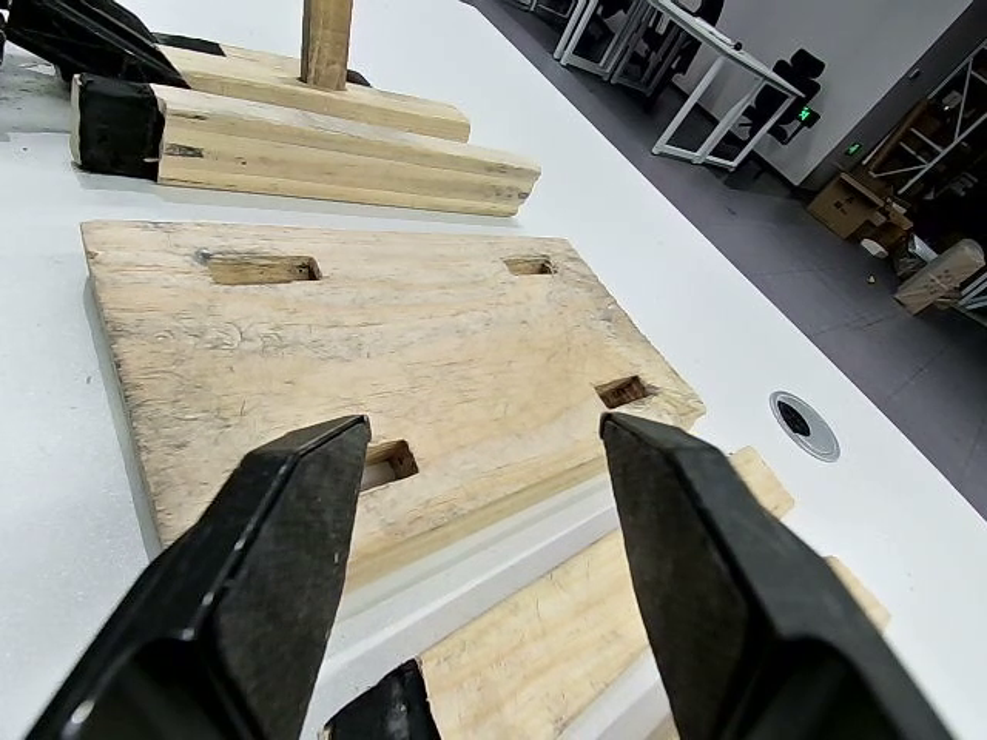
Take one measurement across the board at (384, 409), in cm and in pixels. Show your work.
Actual size ≈ 22.3 cm
Opposite edges: (124, 398), (691, 423)
Apparent size = √((691 - 124)² + (423 - 398)²) = 568 px
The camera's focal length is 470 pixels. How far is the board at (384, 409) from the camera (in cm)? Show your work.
Distance = focal length · actual size / apparent size = 470 · 22.3 / 568 = 18.5 cm
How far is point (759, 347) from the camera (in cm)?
37.4
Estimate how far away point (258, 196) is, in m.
0.234
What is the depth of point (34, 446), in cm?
13.3
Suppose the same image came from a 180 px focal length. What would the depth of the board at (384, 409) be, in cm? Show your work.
Distance = focal length · actual size / apparent size = 180 · 22.3 / 568 = 7.1 cm
